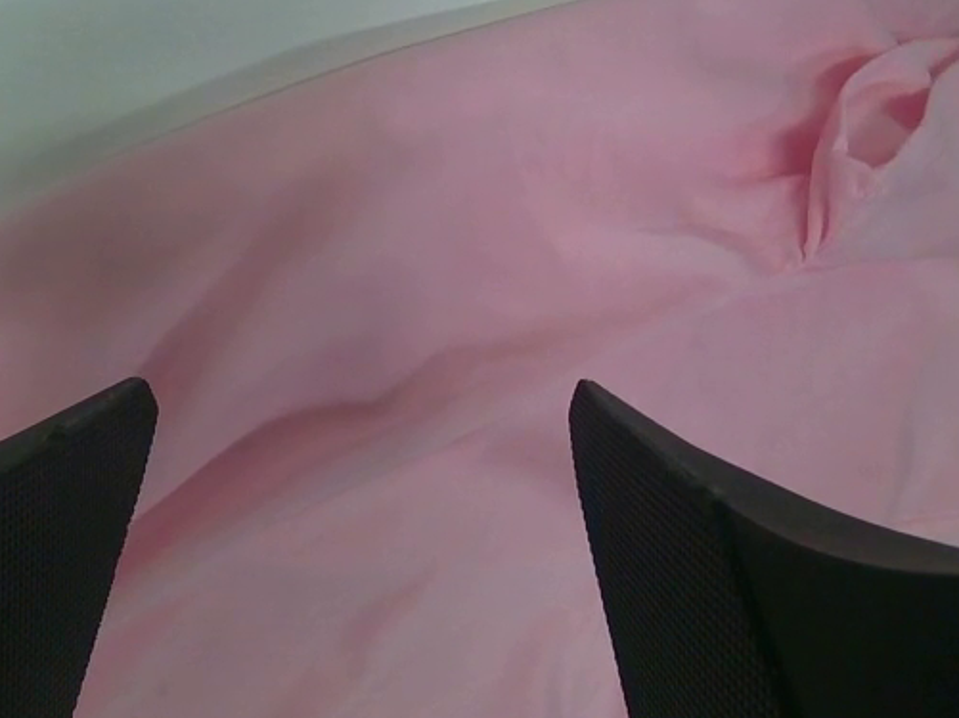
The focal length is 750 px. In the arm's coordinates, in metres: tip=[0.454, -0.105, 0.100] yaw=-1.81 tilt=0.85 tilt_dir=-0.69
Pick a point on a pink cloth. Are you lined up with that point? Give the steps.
Pink cloth: pixel (707, 196)
Spot straight below the gripper: (240, 329)
Error right in the image ~ 0.191 m
Error up in the image ~ 0.040 m
Image right, in the arm's axes = (cos(yaw), sin(yaw)) = (cos(-1.81), sin(-1.81)) = (-0.237, -0.972)
Image up, in the arm's axes = (-sin(yaw), cos(yaw)) = (0.972, -0.237)
Move = error right * image right + error up * image up = 0.191 * (-0.237, -0.972) + 0.040 * (0.972, -0.237) = (-0.006, -0.195) m
Goal = tip + move = (0.454, -0.105) + (-0.006, -0.195) = (0.448, -0.300) m
Length of the move = sqrt((-0.006)**2 + (-0.195)**2) = 0.195 m
Lined up (within 0.02 m)? 0.195 >= 0.02, so no
